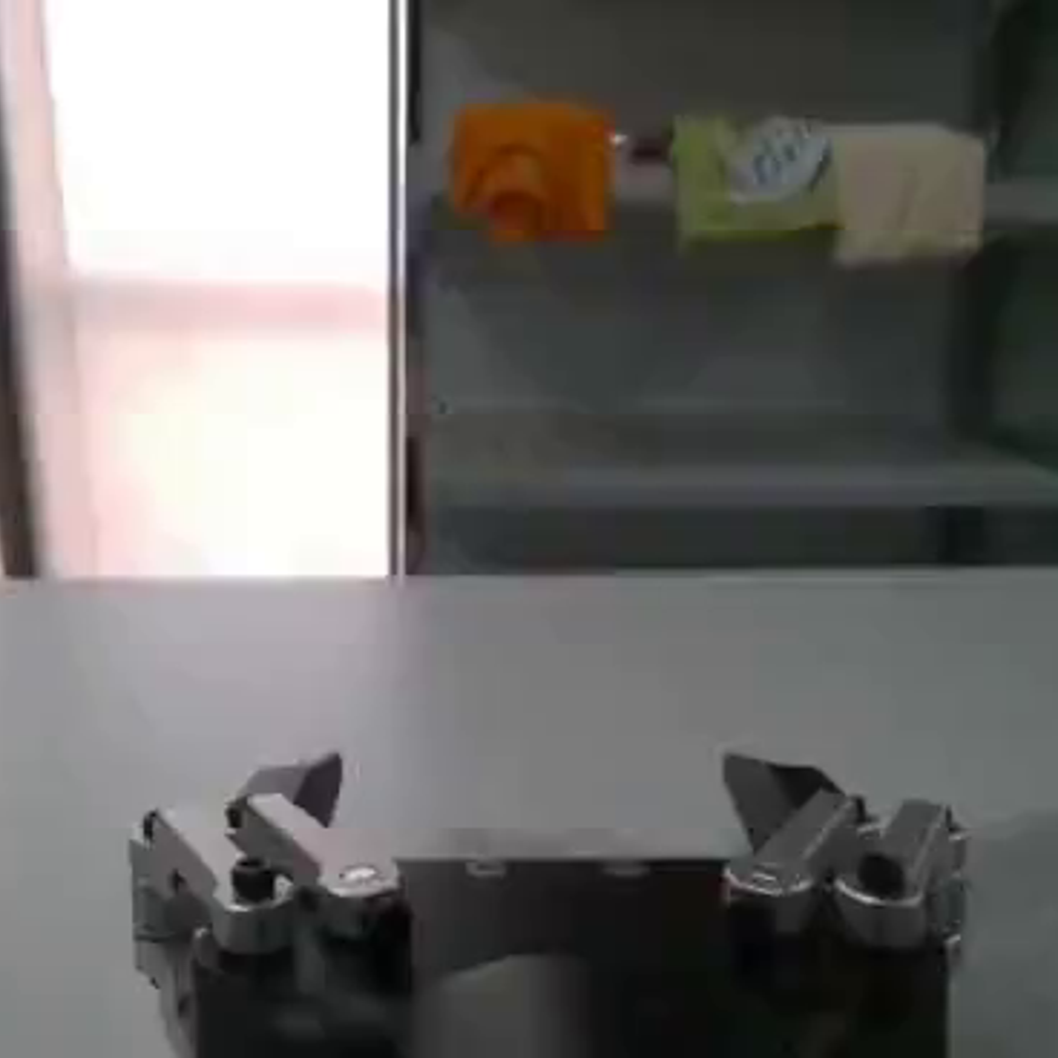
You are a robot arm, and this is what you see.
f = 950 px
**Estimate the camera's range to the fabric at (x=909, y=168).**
111.5 cm

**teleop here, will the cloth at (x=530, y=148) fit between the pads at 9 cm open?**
no

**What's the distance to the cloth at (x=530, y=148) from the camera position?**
105.2 cm

